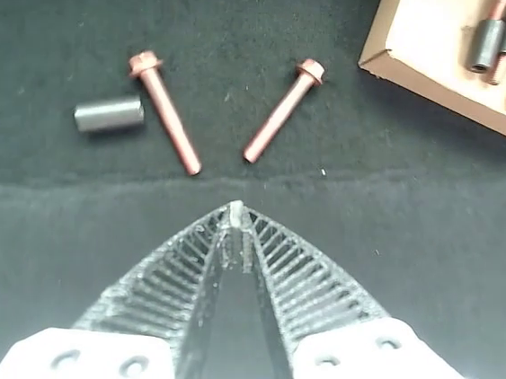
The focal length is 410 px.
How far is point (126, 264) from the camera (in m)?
0.225
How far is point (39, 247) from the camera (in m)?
0.217
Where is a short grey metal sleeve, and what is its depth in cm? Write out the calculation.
Location: (110, 115)
Endpoints: (74, 121), (143, 108)
Span in pixels = sqrt((143 - 74)^2 + (121 - 108)^2) = 70 px
Actual span ≈ 3.5 cm
Depth = focal length * actual span / span in pixels = 410 * 3.5 / 70 = 20.5 cm
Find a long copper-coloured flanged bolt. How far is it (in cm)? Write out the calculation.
Location: (165, 111)
Endpoints: (138, 54), (200, 163)
Span in pixels = sqrt((200 - 138)^2 + (163 - 54)^2) = 125 px
Actual span ≈ 6.7 cm
Depth = focal length * actual span / span in pixels = 410 * 6.7 / 125 = 22.0 cm
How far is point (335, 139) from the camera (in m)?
0.253
